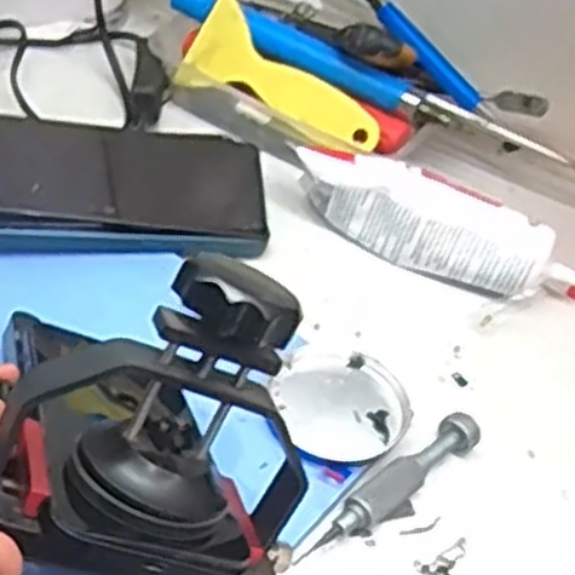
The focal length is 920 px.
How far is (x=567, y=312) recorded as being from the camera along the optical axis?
19.61 inches

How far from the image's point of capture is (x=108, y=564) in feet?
0.889

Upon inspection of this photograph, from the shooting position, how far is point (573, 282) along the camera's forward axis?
498 millimetres

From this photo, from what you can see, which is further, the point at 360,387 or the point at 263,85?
the point at 263,85

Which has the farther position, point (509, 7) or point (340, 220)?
point (509, 7)

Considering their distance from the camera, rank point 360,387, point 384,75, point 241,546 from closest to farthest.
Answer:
point 241,546 → point 360,387 → point 384,75

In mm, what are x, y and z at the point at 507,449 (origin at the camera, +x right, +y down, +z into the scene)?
(99, 74, 429)

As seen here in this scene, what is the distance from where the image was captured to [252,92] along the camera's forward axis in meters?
0.556

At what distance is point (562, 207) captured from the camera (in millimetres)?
579

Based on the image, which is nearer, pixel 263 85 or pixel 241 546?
pixel 241 546

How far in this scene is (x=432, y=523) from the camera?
1.291 feet

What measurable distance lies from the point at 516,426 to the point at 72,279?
8.87 inches

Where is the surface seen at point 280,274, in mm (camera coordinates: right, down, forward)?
(-4, -6, 488)

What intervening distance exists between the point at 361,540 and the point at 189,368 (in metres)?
0.135

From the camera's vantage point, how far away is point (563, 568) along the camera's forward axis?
38.9cm

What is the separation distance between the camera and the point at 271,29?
0.567m

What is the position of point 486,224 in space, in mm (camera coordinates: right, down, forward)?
(97, -29, 485)

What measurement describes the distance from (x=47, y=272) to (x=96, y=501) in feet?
0.676

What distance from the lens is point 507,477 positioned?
417 millimetres

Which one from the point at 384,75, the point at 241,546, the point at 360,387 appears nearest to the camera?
the point at 241,546

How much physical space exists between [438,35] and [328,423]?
27.7 cm

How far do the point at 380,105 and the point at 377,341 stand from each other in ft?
0.481

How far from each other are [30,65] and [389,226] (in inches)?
9.53
